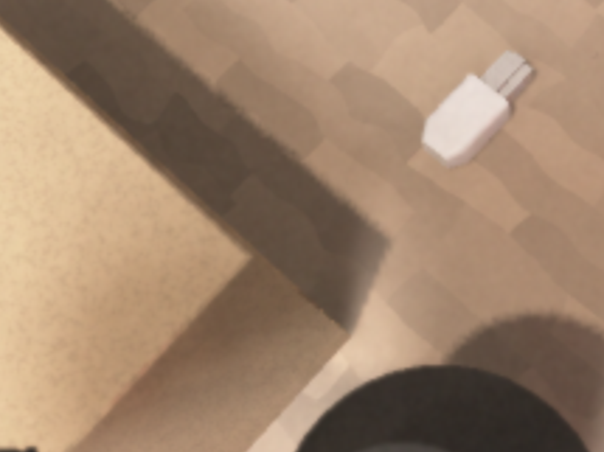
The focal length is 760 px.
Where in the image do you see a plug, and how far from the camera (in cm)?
(476, 110), 25.0 cm

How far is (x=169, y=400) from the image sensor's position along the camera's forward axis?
18.0 centimetres

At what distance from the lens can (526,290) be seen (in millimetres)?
240

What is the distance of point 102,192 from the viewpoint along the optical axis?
7.02 inches

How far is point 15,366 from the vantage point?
170 millimetres

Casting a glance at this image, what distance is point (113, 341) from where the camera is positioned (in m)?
0.166
